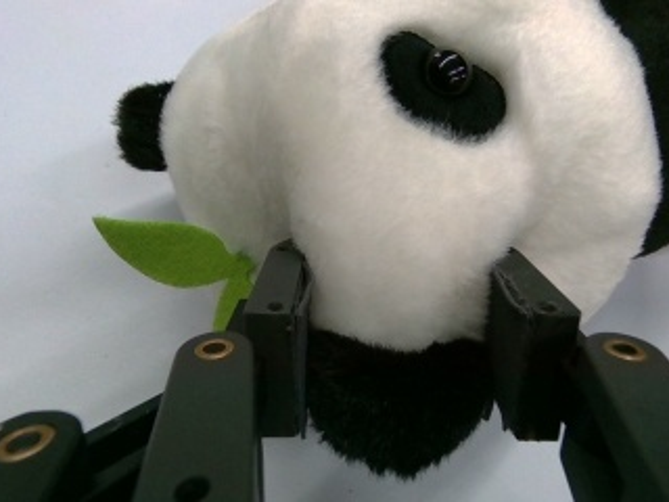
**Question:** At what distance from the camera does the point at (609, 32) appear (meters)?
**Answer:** 0.110 meters

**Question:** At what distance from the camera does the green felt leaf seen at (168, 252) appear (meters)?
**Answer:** 0.130 meters

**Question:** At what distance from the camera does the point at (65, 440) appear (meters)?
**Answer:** 0.057 meters

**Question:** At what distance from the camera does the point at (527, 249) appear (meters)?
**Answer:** 0.099 meters

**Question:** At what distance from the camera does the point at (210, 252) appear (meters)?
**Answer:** 0.133 meters

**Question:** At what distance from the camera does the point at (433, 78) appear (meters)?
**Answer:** 0.088 meters

